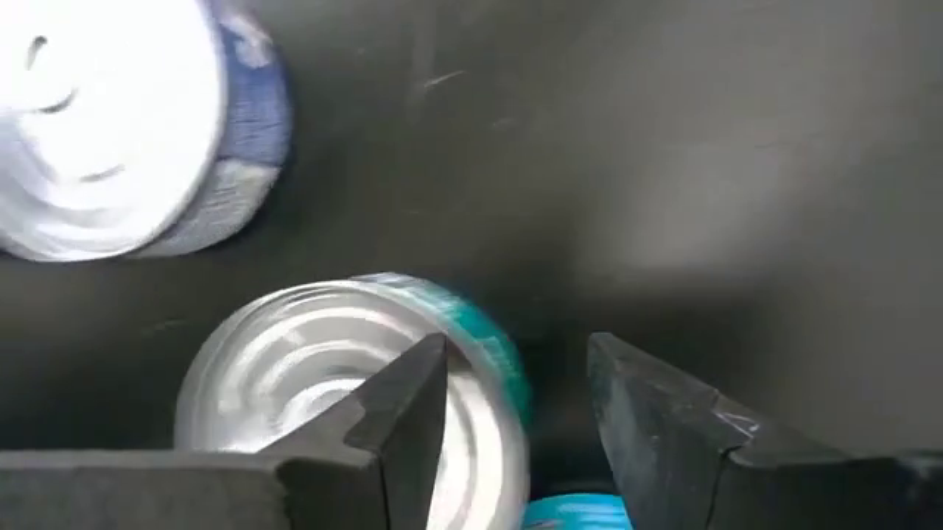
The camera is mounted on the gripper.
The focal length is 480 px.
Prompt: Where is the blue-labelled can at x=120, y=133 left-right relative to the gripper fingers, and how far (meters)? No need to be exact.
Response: left by 0.10

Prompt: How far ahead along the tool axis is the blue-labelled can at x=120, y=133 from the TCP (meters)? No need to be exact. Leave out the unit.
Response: 0.03

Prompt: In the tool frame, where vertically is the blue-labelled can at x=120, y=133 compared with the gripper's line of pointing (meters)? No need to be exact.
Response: up by 0.05

